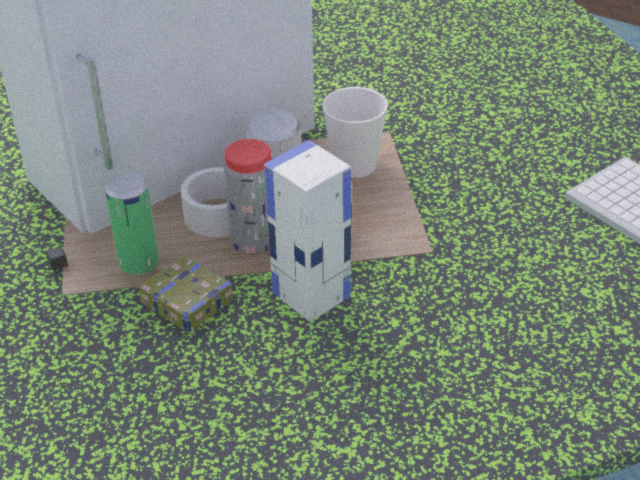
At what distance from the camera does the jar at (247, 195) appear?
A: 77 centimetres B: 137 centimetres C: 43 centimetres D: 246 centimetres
B

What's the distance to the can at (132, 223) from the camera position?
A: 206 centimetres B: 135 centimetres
B

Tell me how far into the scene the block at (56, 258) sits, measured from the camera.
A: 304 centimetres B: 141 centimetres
B

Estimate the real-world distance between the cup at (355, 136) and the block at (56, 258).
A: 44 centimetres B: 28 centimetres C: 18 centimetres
A

